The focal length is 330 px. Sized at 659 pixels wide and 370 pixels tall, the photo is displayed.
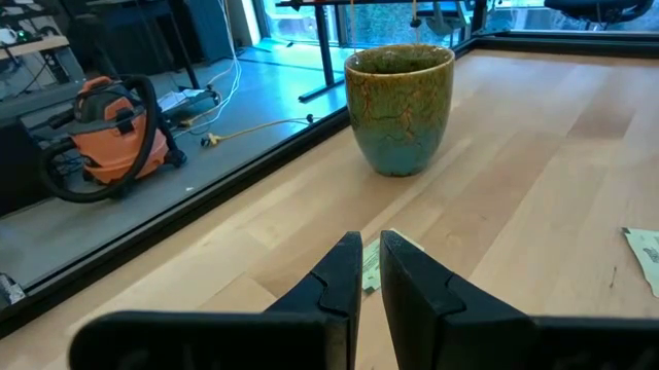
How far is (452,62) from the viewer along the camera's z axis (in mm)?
285

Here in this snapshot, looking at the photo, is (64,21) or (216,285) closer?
(216,285)

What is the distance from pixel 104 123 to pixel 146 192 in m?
0.478

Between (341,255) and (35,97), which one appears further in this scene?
(35,97)

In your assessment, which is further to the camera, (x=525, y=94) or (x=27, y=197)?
(x=27, y=197)

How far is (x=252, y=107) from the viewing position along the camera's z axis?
3.244m

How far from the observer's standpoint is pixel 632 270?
223 millimetres

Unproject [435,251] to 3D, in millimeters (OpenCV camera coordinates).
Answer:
(80, 49, 261)

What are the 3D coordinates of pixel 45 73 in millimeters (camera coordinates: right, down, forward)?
(-2423, -974, 2786)

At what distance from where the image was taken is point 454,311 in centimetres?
5.8

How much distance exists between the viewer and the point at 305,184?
0.364 m

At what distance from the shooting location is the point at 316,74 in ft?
12.506

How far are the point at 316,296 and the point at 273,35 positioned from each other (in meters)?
5.751

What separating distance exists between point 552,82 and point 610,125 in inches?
6.05

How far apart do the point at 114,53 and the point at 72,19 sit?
37.3cm

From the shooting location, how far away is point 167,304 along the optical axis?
0.252m

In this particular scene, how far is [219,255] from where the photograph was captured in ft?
0.950

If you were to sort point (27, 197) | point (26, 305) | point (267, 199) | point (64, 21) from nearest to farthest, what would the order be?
1. point (26, 305)
2. point (267, 199)
3. point (27, 197)
4. point (64, 21)

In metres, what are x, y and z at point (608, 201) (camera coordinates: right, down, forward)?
(0.234, 0.011, 0.279)

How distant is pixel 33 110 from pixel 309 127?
2.821 metres

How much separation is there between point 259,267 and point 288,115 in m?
2.809

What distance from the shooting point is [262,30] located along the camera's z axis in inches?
205.32

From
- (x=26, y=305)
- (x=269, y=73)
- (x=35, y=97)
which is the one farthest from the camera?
(x=269, y=73)
